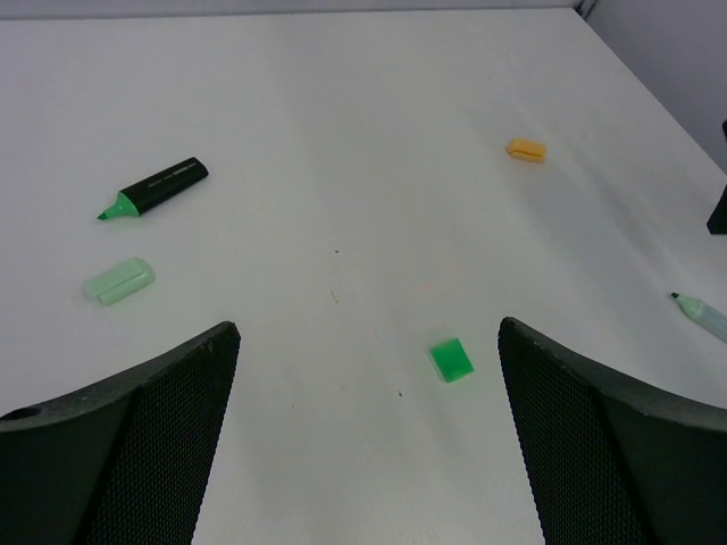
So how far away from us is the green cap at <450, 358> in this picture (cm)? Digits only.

36.5

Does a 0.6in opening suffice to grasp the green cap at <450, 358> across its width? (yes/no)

no

